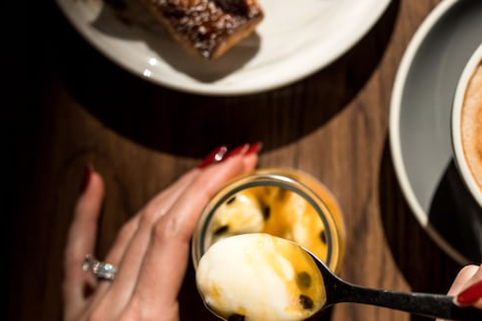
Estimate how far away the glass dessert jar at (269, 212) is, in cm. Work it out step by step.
Opposite edges: (194, 231), (344, 231)
Actual span: about 6.7 cm
Span in the image = 344 - 194 = 150 px
Focal length: about 1110 px
Depth = focal length * actual span / span in the image = 1110 * 6.7 / 150 = 49.6 cm
